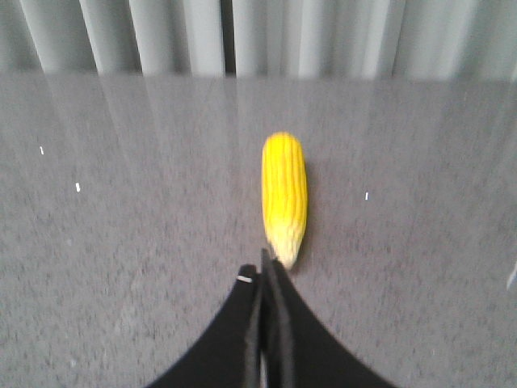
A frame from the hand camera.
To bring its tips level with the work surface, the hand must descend 20 centimetres.
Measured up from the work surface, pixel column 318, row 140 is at 0 centimetres.
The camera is 29 centimetres above the work surface.
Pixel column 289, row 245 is 3 centimetres above the work surface.
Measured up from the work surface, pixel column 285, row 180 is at 5 centimetres.
